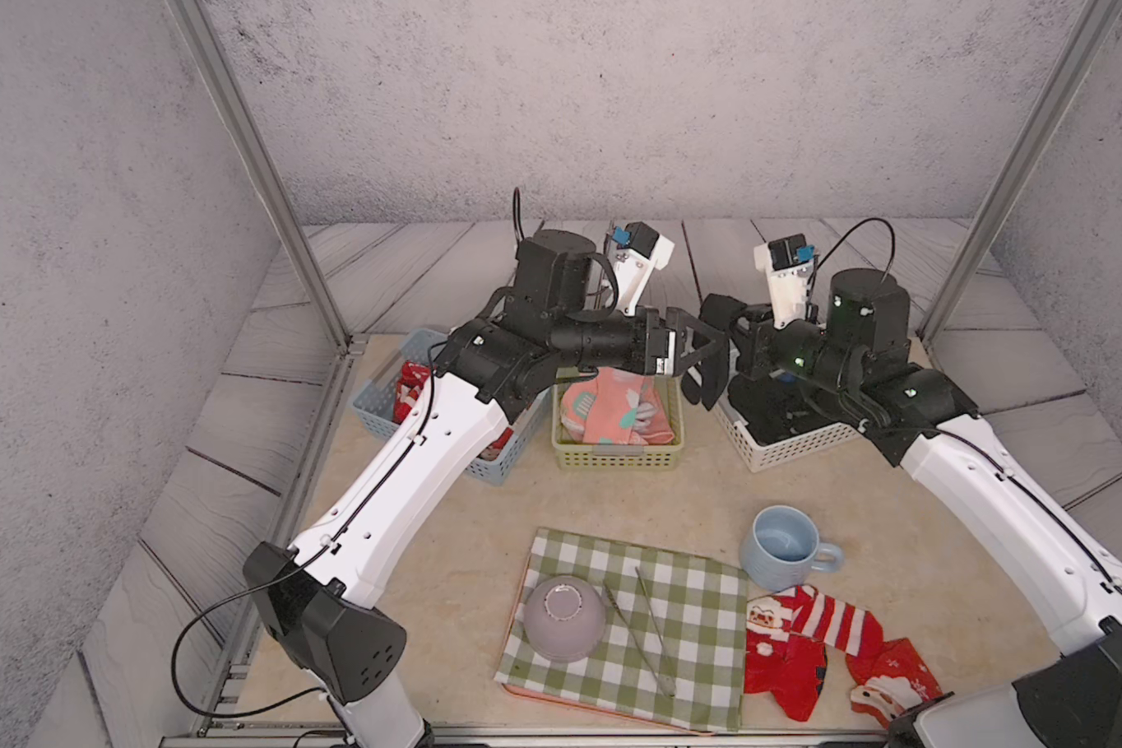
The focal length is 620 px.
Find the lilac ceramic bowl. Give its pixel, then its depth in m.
(565, 615), 0.810 m
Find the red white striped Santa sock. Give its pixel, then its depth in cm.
(815, 615), 86.9 cm
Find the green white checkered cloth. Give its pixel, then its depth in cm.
(672, 649), 84.1 cm
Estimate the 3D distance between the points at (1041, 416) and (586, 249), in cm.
83.0
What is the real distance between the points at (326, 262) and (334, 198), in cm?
13.6
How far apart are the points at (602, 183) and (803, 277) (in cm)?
50.0
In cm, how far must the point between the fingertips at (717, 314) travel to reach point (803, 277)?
13.2
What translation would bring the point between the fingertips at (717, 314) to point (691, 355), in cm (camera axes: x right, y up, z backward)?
-5.1, -5.4, 13.4
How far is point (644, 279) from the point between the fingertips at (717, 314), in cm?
16.9
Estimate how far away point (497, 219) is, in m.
1.09
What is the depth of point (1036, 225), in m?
0.97
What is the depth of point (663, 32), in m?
0.85
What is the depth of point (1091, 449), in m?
0.86
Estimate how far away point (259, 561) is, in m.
0.44
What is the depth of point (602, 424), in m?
1.03
